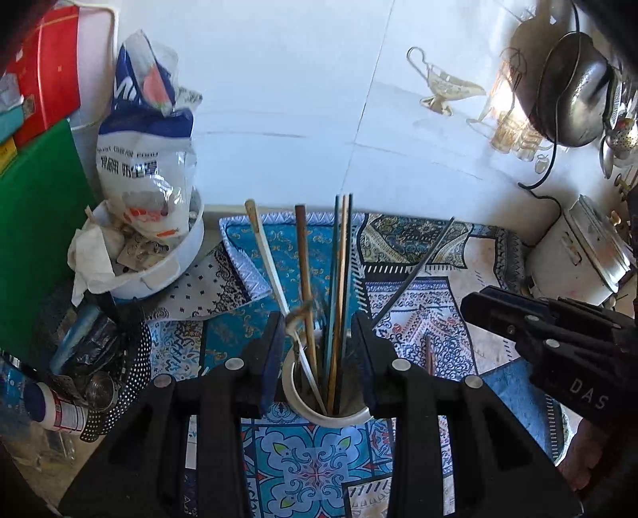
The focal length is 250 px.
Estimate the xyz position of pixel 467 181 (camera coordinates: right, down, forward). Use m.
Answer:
(0.258, -0.131, 0.355)

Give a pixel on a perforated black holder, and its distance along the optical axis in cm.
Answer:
(128, 367), 19.6 cm

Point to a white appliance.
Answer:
[582, 255]

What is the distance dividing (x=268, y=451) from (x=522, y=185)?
0.551 meters

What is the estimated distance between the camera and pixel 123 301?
0.722ft

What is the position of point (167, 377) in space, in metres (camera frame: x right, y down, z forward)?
(-0.053, 0.042, 0.065)

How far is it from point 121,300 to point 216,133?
0.246m

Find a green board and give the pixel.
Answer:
(36, 239)

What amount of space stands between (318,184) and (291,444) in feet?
1.157

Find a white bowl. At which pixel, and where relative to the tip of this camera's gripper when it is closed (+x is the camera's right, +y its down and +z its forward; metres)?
[160,275], offset (-0.166, -0.015, 0.086)

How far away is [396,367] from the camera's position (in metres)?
0.076

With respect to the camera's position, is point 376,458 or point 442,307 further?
point 442,307

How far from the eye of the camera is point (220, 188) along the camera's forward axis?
1.131ft

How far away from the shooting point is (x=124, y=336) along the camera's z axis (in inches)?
8.09

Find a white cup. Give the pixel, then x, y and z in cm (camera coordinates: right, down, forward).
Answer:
[339, 418], at (1.6, 13.5, 17.0)

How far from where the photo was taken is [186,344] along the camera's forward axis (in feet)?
0.879

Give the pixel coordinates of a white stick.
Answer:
(265, 255)

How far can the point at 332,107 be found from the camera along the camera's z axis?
0.870ft

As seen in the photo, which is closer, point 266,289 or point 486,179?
point 266,289

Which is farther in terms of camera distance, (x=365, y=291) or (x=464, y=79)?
(x=365, y=291)

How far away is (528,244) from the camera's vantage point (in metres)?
0.472

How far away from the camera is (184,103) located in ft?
0.537

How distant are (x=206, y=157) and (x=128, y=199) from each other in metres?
0.138
